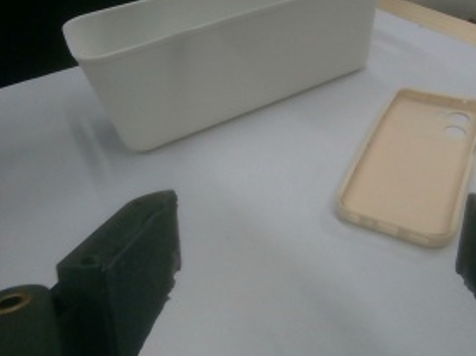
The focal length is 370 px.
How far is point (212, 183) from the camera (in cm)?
29.5
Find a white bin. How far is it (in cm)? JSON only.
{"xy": [190, 58], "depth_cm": 29.1}
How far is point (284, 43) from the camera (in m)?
0.325
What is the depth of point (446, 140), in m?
0.309
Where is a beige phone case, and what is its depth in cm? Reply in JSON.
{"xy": [401, 196], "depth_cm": 26.9}
